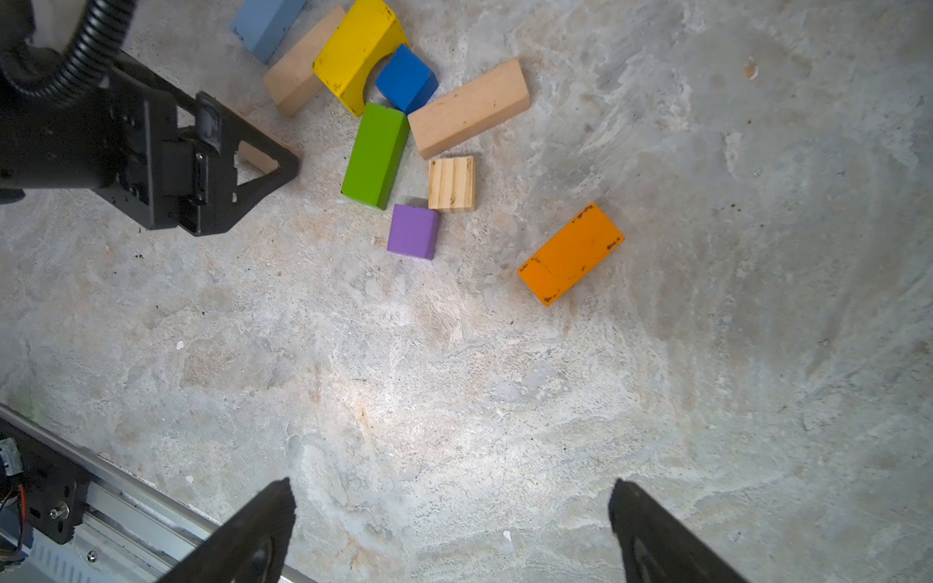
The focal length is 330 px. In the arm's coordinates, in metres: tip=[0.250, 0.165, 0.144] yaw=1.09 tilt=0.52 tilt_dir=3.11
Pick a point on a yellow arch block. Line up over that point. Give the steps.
Yellow arch block: at (367, 37)
Going straight down, the gripper lands at: (494, 393)
Error right in the image ≈ -0.073 m
Error up in the image ≈ 0.214 m
Image right, in the arm's axes = (cos(yaw), sin(yaw)) = (cos(1.09), sin(1.09)) = (0.462, 0.887)
Image up, in the arm's axes = (-sin(yaw), cos(yaw)) = (-0.887, 0.462)
Move = error right · image right + error up · image up = -0.073 · (0.462, 0.887) + 0.214 · (-0.887, 0.462) = (-0.224, 0.034) m
Goal = tip + move = (0.250, 0.165) + (-0.224, 0.034) = (0.026, 0.199) m
Length of the move = √((-0.224)² + 0.034²) = 0.227 m
Already lined up (within 0.02 m)? 0.227 ≥ 0.02, so no
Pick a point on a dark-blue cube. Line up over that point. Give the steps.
Dark-blue cube: at (406, 81)
Going straight down, the gripper lands at: (494, 393)
Error right in the image ≈ -0.053 m
Error up in the image ≈ 0.195 m
Image right, in the arm's axes = (cos(yaw), sin(yaw)) = (cos(1.09), sin(1.09)) = (0.462, 0.887)
Image up, in the arm's axes = (-sin(yaw), cos(yaw)) = (-0.887, 0.462)
Move = error right · image right + error up · image up = -0.053 · (0.462, 0.887) + 0.195 · (-0.887, 0.462) = (-0.197, 0.043) m
Goal = tip + move = (0.250, 0.165) + (-0.197, 0.043) = (0.053, 0.208) m
Length of the move = √((-0.197)² + 0.043²) = 0.202 m
Already lined up (within 0.02 m)? 0.202 ≥ 0.02, so no
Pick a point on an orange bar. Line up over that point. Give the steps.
Orange bar: at (588, 239)
Going straight down, the gripper lands at: (494, 393)
Error right in the image ≈ 0.059 m
Error up in the image ≈ 0.093 m
Image right, in the arm's axes = (cos(yaw), sin(yaw)) = (cos(1.09), sin(1.09)) = (0.462, 0.887)
Image up, in the arm's axes = (-sin(yaw), cos(yaw)) = (-0.887, 0.462)
Move = error right · image right + error up · image up = 0.059 · (0.462, 0.887) + 0.093 · (-0.887, 0.462) = (-0.055, 0.095) m
Goal = tip + move = (0.250, 0.165) + (-0.055, 0.095) = (0.195, 0.260) m
Length of the move = √((-0.055)² + 0.095²) = 0.110 m
Already lined up (within 0.02 m)? 0.110 ≥ 0.02, so no
